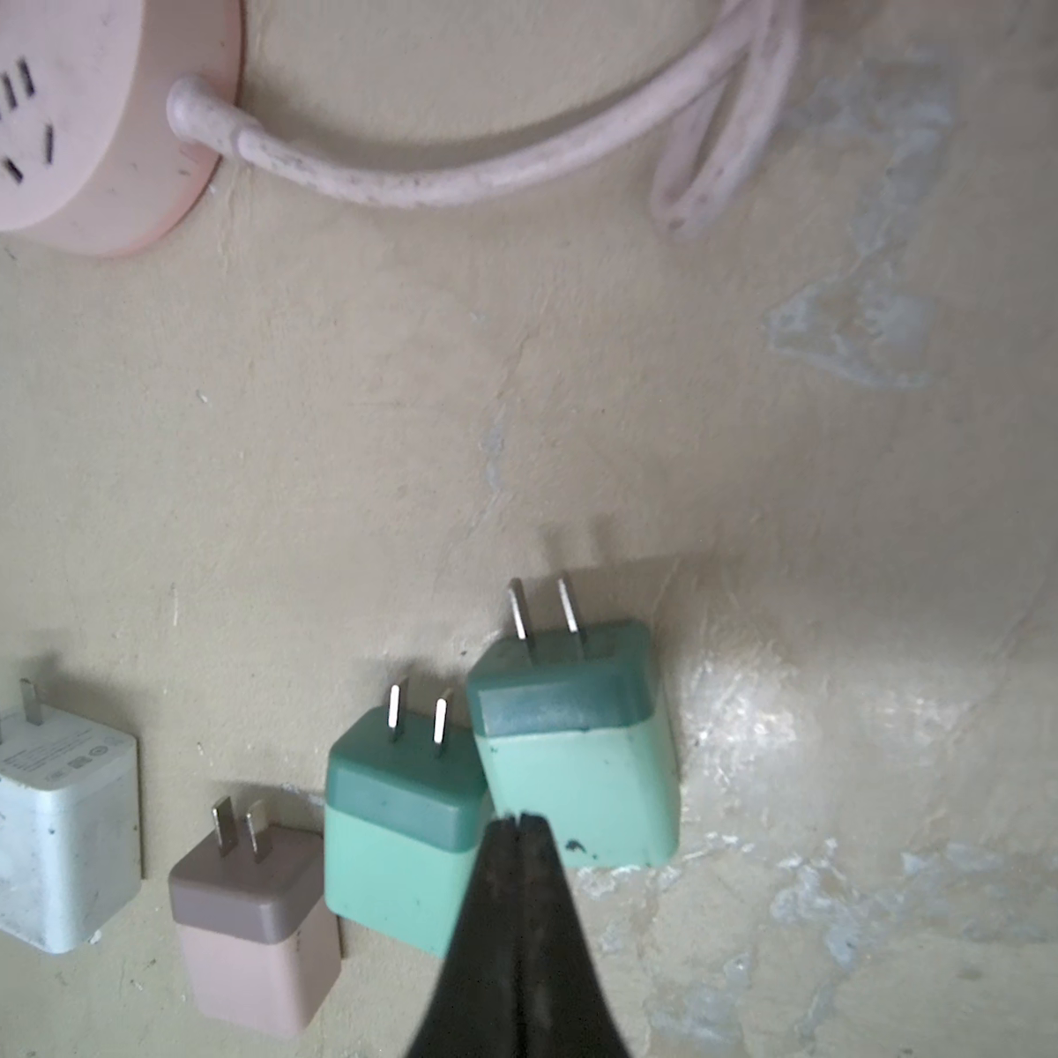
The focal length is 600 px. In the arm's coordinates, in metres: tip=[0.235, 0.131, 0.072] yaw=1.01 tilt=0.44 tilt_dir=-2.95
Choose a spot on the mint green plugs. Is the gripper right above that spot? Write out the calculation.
Mint green plugs: at (580, 769)
Spot straight below the gripper: (564, 764)
Gap right in the image ≈ 0.003 m
Gap up in the image ≈ -0.001 m
Image right, in the arm's axes = (cos(yaw), sin(yaw)) = (cos(1.01), sin(1.01)) = (0.532, 0.847)
Image up, in the arm's axes = (-sin(yaw), cos(yaw)) = (-0.847, 0.532)
Move = gap right × image right + gap up × image up = 0.003 × (0.532, 0.847) + (-0.001) × (-0.847, 0.532) = (0.002, 0.002) m
Goal = tip + move = (0.235, 0.131) + (0.002, 0.002) = (0.237, 0.133) m
Length of the move = √(0.002² + 0.002²) = 0.003 m
Lined up (within 0.02 m)? 0.003 < 0.02, so yes
